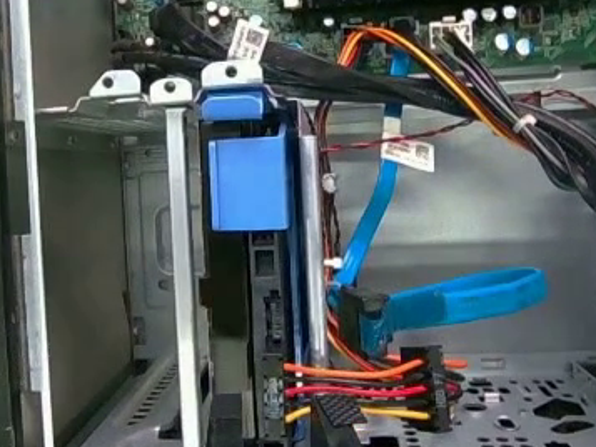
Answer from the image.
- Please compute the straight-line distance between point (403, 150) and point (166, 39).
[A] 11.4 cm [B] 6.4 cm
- A
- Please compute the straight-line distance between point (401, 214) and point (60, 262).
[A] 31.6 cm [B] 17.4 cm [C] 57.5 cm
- B
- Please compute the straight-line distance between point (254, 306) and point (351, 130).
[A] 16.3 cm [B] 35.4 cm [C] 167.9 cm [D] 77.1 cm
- A
